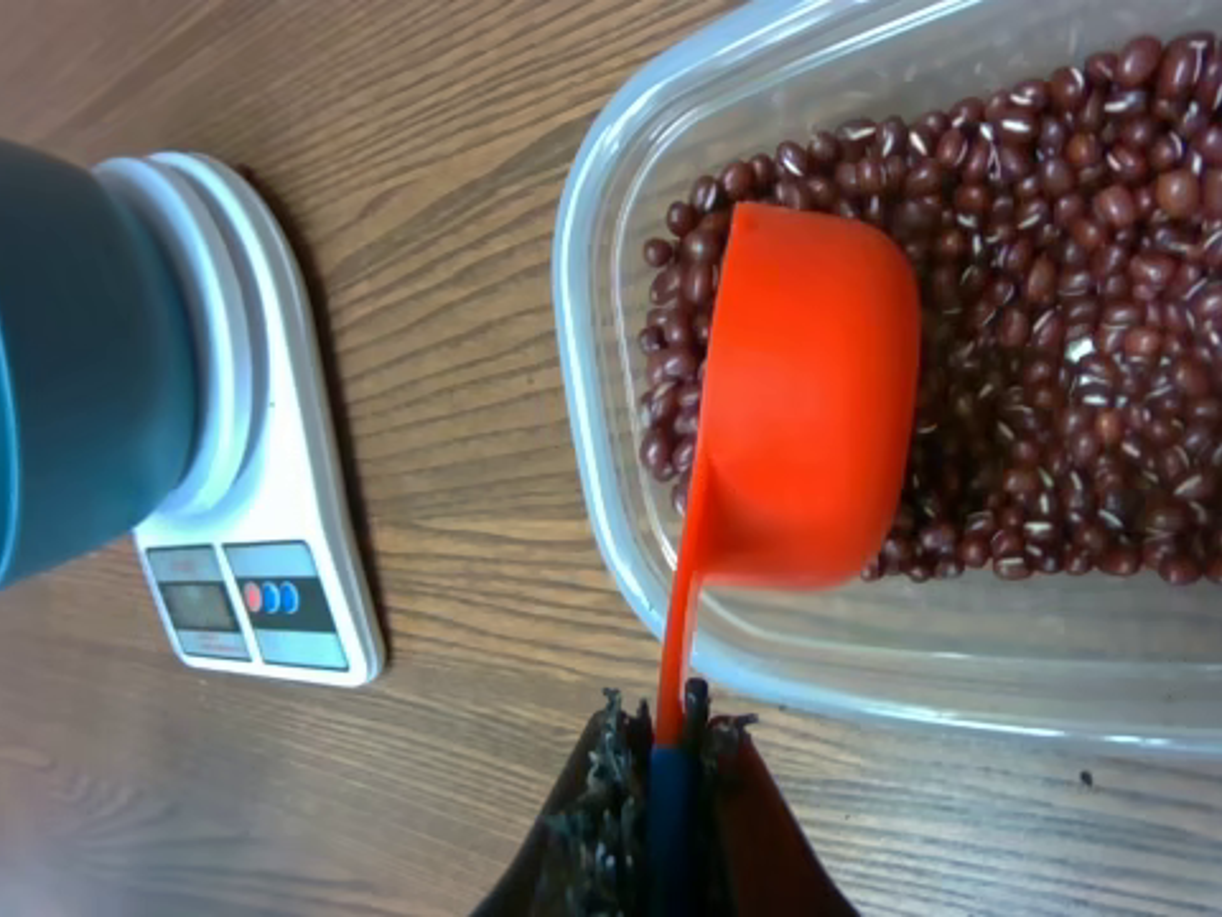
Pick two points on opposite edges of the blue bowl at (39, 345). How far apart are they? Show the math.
Physical span: about 13.8 cm
Edges: (40, 154), (40, 571)
Apparent span = 571 - 154 = 417 px
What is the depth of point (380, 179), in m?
0.29
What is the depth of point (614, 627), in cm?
26.2
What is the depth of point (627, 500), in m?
0.16
